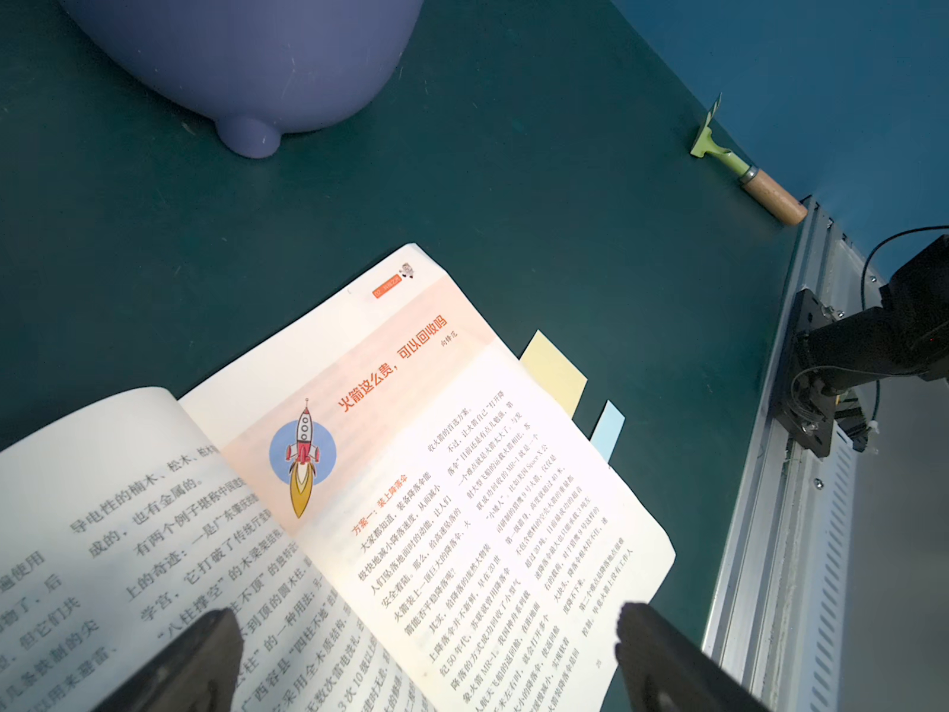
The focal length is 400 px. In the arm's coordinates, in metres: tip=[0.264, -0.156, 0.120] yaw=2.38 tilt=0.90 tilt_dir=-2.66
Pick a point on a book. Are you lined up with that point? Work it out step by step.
Book: pixel (367, 493)
Spot straight below the gripper: (351, 563)
Offset right in the image ≈ 0.006 m
Offset up in the image ≈ 0.029 m
Image right, in the arm's axes = (cos(yaw), sin(yaw)) = (cos(2.38), sin(2.38)) = (-0.724, 0.690)
Image up, in the arm's axes = (-sin(yaw), cos(yaw)) = (-0.690, -0.724)
Move = offset right · image right + offset up · image up = 0.006 · (-0.724, 0.690) + 0.029 · (-0.690, -0.724) = (-0.024, -0.017) m
Target = tip + move = (0.264, -0.156) + (-0.024, -0.017) = (0.240, -0.173) m
Length of the move = √((-0.024)² + (-0.017)²) = 0.029 m
Lined up (within 0.02 m)? 0.029 ≥ 0.02, so no
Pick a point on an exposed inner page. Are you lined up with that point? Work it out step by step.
Exposed inner page: pixel (434, 480)
Spot straight below the gripper: (351, 563)
Offset right in the image ≈ 0.041 m
Offset up in the image ≈ 0.035 m
Image right, in the arm's axes = (cos(yaw), sin(yaw)) = (cos(2.38), sin(2.38)) = (-0.724, 0.690)
Image up, in the arm's axes = (-sin(yaw), cos(yaw)) = (-0.690, -0.724)
Move = offset right · image right + offset up · image up = 0.041 · (-0.724, 0.690) + 0.035 · (-0.690, -0.724) = (-0.054, 0.003) m
Target = tip + move = (0.264, -0.156) + (-0.054, 0.003) = (0.210, -0.153) m
Length of the move = √((-0.054)² + 0.003²) = 0.054 m
Lined up (within 0.02 m)? 0.054 ≥ 0.02, so no
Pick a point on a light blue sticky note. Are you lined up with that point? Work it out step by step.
Light blue sticky note: pixel (604, 436)
Spot straight below the gripper: (351, 563)
Offset right in the image ≈ 0.167 m
Offset up in the image ≈ 0.068 m
Image right, in the arm's axes = (cos(yaw), sin(yaw)) = (cos(2.38), sin(2.38)) = (-0.724, 0.690)
Image up, in the arm's axes = (-sin(yaw), cos(yaw)) = (-0.690, -0.724)
Move = offset right · image right + offset up · image up = 0.167 · (-0.724, 0.690) + 0.068 · (-0.690, -0.724) = (-0.168, 0.066) m
Target = tip + move = (0.264, -0.156) + (-0.168, 0.066) = (0.096, -0.090) m
Length of the move = √((-0.168)² + 0.066²) = 0.180 m
Lined up (within 0.02 m)? 0.180 ≥ 0.02, so no
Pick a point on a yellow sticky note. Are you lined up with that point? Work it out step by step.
Yellow sticky note: pixel (545, 362)
Spot straight below the gripper: (351, 563)
Offset right in the image ≈ 0.123 m
Offset up in the image ≈ 0.110 m
Image right, in the arm's axes = (cos(yaw), sin(yaw)) = (cos(2.38), sin(2.38)) = (-0.724, 0.690)
Image up, in the arm's axes = (-sin(yaw), cos(yaw)) = (-0.690, -0.724)
Move = offset right · image right + offset up · image up = 0.123 · (-0.724, 0.690) + 0.110 · (-0.690, -0.724) = (-0.165, 0.005) m
Target = tip + move = (0.264, -0.156) + (-0.165, 0.005) = (0.099, -0.151) m
Length of the move = √((-0.165)² + 0.005²) = 0.165 m
Lined up (within 0.02 m)? 0.165 ≥ 0.02, so no
